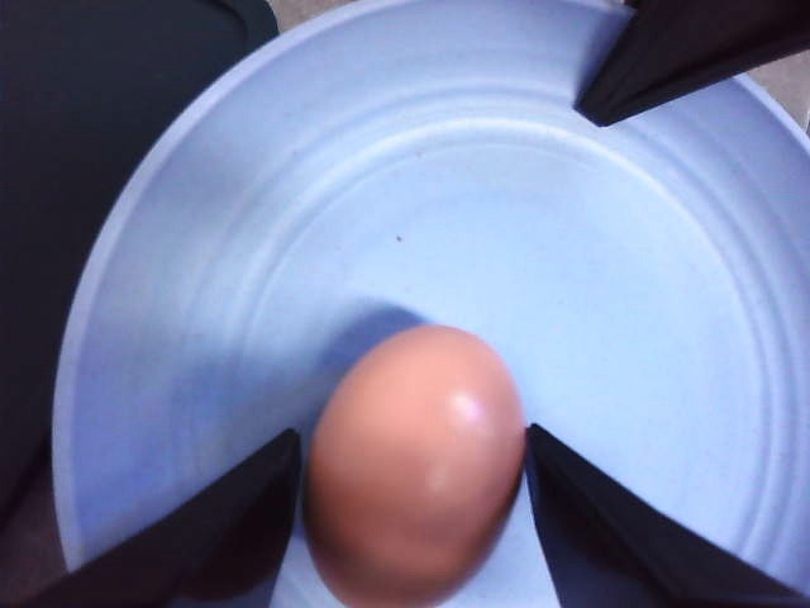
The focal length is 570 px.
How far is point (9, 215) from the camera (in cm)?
20.5
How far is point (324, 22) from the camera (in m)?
0.125
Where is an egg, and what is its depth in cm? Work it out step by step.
Position in the image: (414, 462)
Opposite edges: (306, 466), (522, 466)
Apparent span = 522 - 306 = 216 px
Physical span ≈ 4.3 cm
Distance from the camera = focal length * physical span / apparent span = 570 * 4.3 / 216 = 11.3 cm
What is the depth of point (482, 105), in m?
0.156
